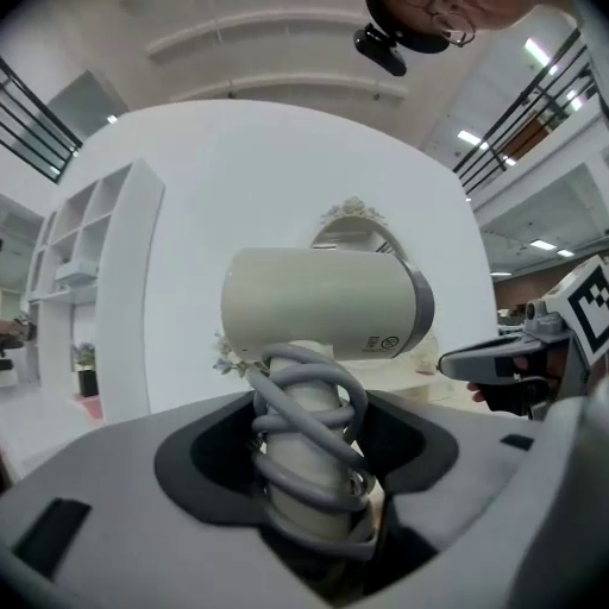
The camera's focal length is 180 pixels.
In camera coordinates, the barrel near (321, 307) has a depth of 9.4 centimetres.
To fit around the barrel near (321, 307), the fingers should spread 5.8 centimetres.
